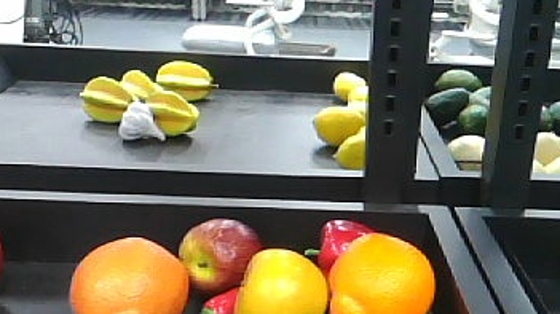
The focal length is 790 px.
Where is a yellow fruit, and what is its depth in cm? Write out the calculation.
Location: (283, 290)
Opposite edges: (241, 285), (324, 312)
Size in pixels = sqrt((324 - 241)^2 + (312 - 285)^2) = 87 px
True size ≈ 7.4 cm
Depth = focal length * true size / size in pixels = 790 * 7.4 / 87 = 67.2 cm
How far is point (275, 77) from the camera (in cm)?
155.9
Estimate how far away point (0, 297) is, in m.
0.745
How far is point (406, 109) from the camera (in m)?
0.797
